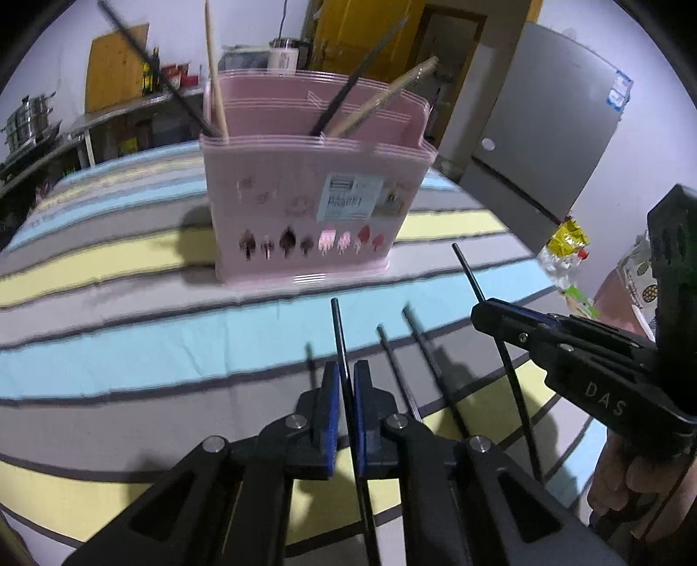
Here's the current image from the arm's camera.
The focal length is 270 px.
The image puts point 326,254 at a depth of twenty centimetres.
Looking through the camera, point 394,406 is about nine centimetres away.
Depth-wise, point 429,95 exceeds point 364,388 by two hundred seventy-seven centimetres.
Looking through the camera, point 493,372 is about eighteen centimetres away.
The image puts point 456,108 at a depth of two hundred seventeen centimetres.
The 3D distance between point 456,108 and point 493,372 comes to three hundred ten centimetres.
Point 189,387 appears at a camera distance of thirteen centimetres.
